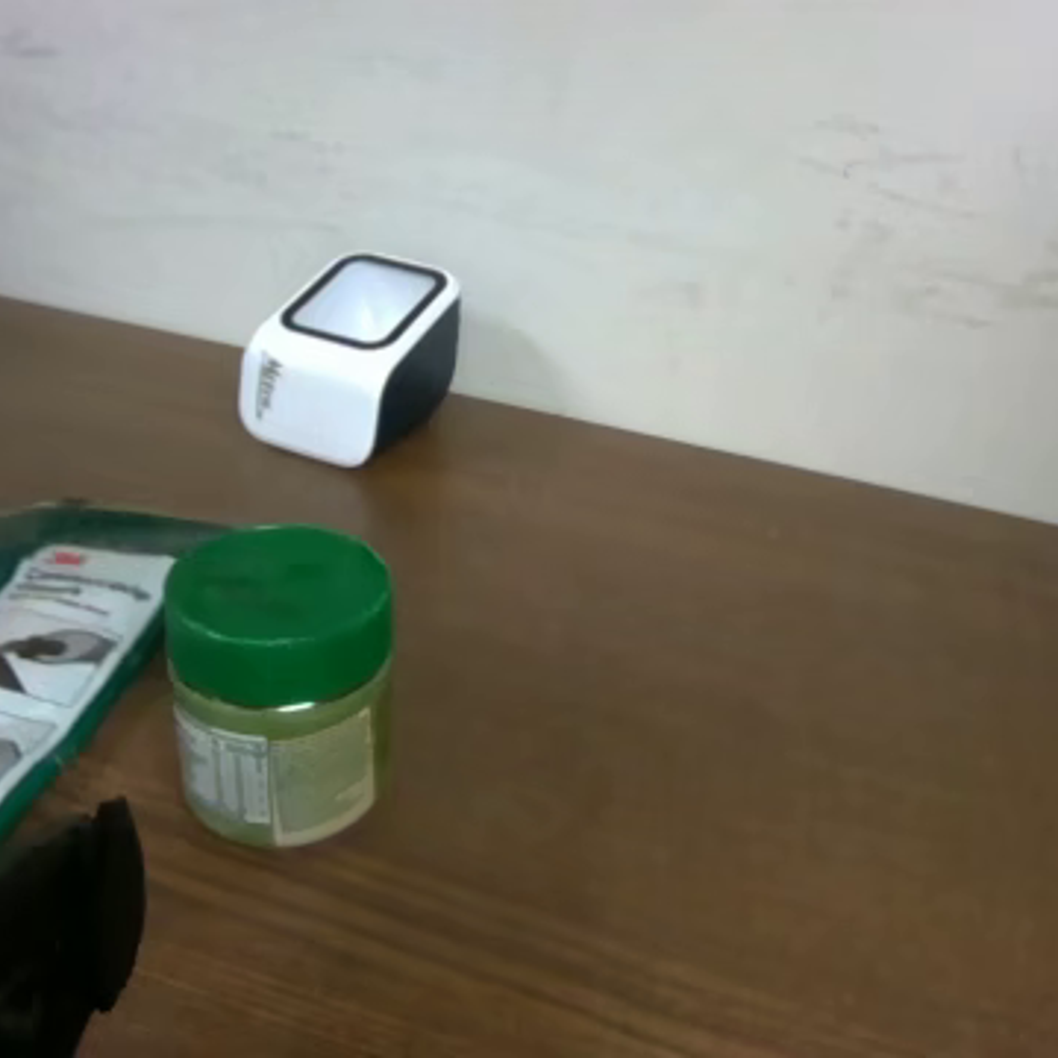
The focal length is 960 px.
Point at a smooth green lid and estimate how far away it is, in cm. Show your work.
Position in the image: (280, 592)
Opposite edges: (166, 617), (389, 617)
Size in pixels = 389 − 166 = 223 px
Actual size ≈ 6.2 cm
Distance from the camera = focal length × actual size ÷ size in pixels = 960 × 6.2 ÷ 223 = 26.7 cm
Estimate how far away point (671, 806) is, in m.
0.34
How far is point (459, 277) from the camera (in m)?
0.61
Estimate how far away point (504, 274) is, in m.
0.60
